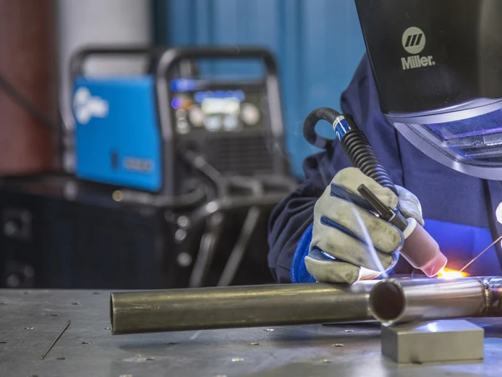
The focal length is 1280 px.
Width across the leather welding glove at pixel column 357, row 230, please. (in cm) About 12.6 centimeters across.
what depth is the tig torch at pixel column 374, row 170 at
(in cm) That's 134.9 centimeters.
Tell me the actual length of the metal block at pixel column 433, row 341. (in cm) Around 9.6 centimeters long.
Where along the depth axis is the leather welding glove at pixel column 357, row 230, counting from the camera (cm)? It's roughly 131.1 centimeters from the lens.
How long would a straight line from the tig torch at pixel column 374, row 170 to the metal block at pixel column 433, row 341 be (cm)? Looks like 22.7 centimeters.
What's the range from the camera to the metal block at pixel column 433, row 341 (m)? Somewhere near 1.197 meters.
